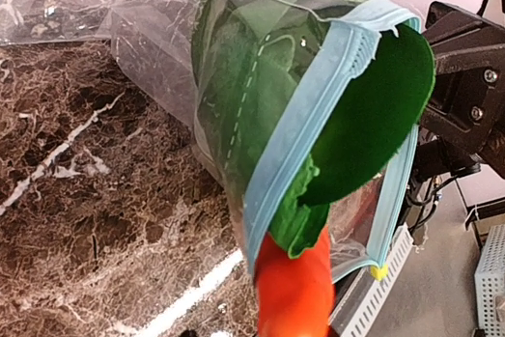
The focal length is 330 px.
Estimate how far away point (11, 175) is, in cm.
19.2
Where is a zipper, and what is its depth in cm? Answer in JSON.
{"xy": [289, 152], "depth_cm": 8.3}
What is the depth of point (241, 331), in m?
0.27
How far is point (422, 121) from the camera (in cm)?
14.1
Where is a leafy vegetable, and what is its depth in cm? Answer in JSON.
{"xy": [239, 80], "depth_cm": 9.7}
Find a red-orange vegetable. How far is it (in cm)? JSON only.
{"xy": [293, 301], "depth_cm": 7.9}
